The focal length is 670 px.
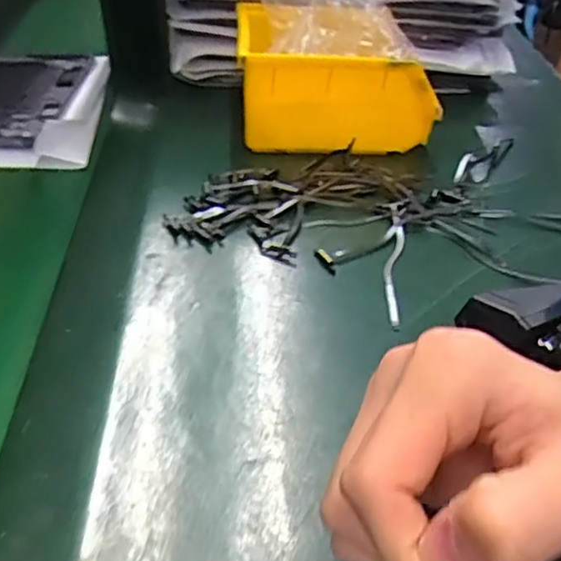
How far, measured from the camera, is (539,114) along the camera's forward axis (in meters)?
0.551

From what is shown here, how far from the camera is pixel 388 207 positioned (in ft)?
1.389

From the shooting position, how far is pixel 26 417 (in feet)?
0.914

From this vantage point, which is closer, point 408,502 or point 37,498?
point 408,502

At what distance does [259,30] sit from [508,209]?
9.00 inches

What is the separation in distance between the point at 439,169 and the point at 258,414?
0.254 m

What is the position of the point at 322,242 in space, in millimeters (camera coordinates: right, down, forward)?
(25, -23, 398)

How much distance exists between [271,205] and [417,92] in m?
0.127

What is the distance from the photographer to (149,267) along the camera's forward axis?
1.198ft

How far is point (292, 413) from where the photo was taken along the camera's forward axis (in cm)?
29.3

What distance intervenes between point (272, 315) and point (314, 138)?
0.176 m

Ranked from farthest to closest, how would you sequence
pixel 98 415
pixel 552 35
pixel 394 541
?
pixel 552 35
pixel 98 415
pixel 394 541

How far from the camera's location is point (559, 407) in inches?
7.56

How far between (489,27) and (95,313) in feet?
1.346

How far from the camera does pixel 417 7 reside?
1.764ft

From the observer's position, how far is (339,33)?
19.05 inches

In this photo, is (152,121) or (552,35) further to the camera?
(552,35)

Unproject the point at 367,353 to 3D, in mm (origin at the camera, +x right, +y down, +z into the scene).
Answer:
(42, 35, 323)

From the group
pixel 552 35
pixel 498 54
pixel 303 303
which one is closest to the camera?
pixel 303 303

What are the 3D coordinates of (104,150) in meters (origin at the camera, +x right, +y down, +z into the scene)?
(-0.123, -0.091, 0.468)

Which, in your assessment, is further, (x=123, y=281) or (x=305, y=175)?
(x=305, y=175)

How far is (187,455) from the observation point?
0.898 ft

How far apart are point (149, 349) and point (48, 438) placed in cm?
6.3
